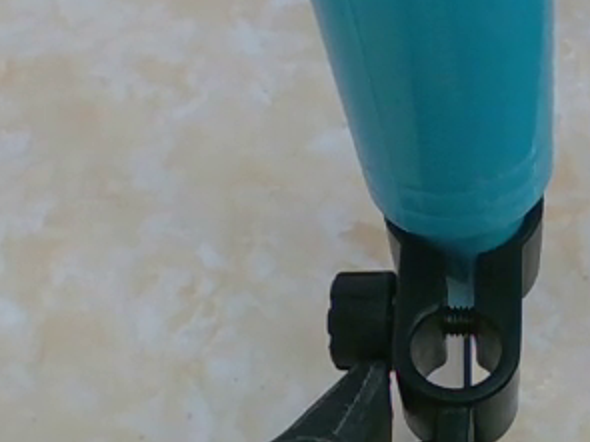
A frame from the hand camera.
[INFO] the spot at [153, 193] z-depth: 0.395 meters.
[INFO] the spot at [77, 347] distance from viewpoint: 0.366 meters.
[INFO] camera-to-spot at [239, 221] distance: 0.380 meters.
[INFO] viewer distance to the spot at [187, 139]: 0.406 meters.
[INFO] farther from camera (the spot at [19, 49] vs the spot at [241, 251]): The spot at [19, 49].
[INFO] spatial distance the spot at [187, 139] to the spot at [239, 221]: 0.050 meters.
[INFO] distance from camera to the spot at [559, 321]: 0.331 meters.
